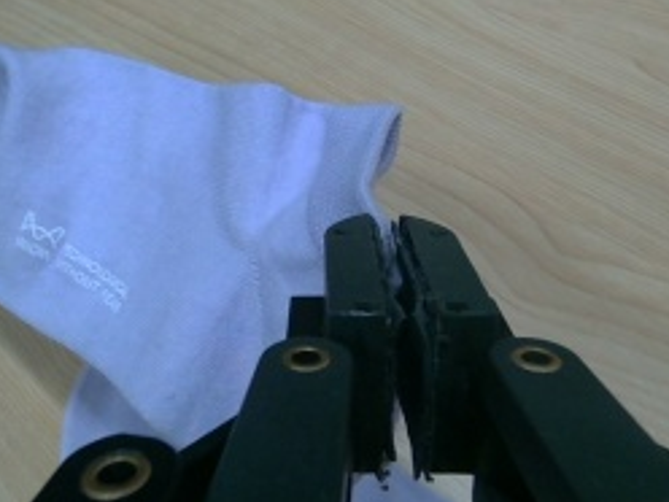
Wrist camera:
pixel (60, 147) camera depth: 163 mm.
camera-to-pixel (465, 219) distance: 229 mm.
d(pixel (613, 190), pixel (513, 360)): 186 mm.
pixel (41, 74) depth (from camera): 170 mm.
distant one of pixel (513, 360), pixel (289, 6): Pixel (289, 6).
pixel (613, 190) or pixel (419, 241) farther away: Pixel (613, 190).
